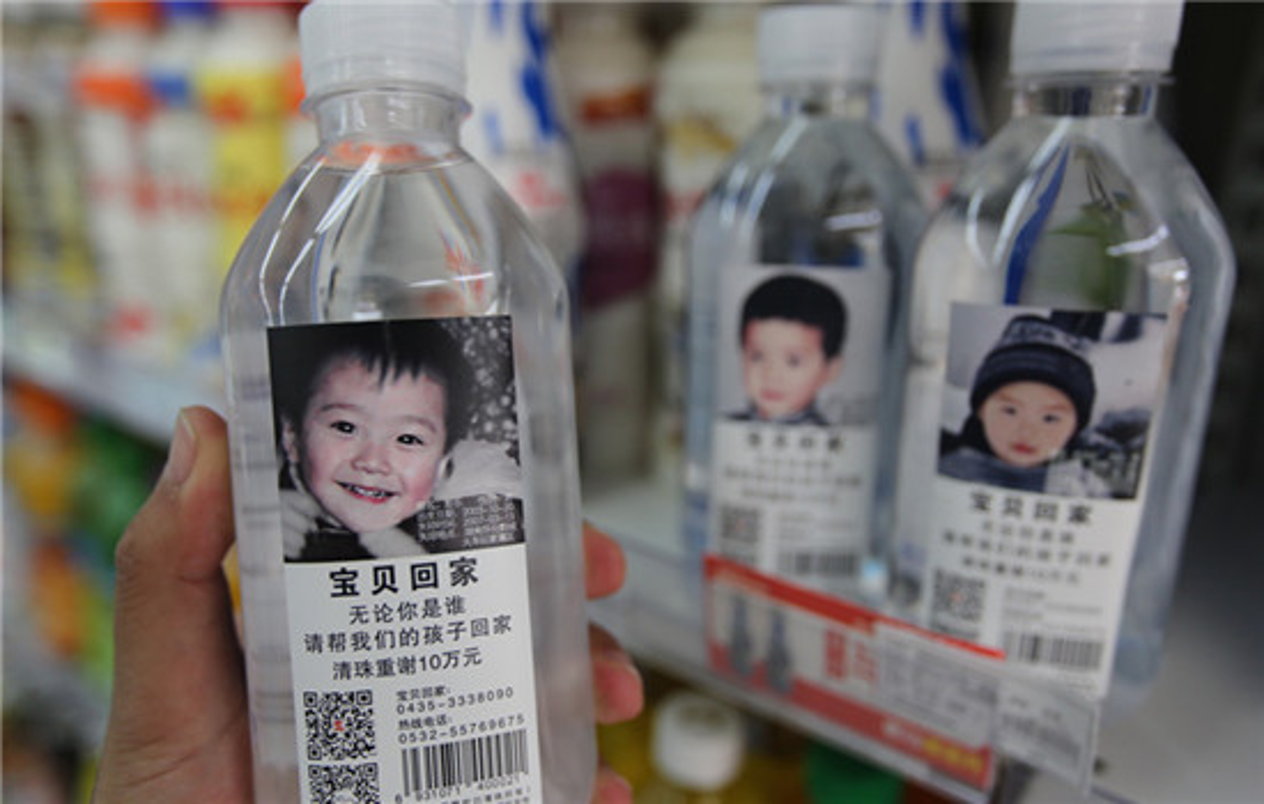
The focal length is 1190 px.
will need to grip the white bottle cap located at [697, 743], how wide is it
Tell me briefly. Just about 34 mm.
will need to grip the bottle label located at [1042, 483], how wide is it
Tell me briefly. Just about 48 mm.
So how far away from us is the bottle label located at [1042, 483] in this picture? Tell me briefly. About 271 mm.
what length is the bottle label located at [1042, 483]
Answer in a sentence. That's around 80 mm.
what is distance between the bottle label located at [1042, 483] and the white bottle cap located at [697, 743]
Tell me briefly. About 161 mm, straight-line.
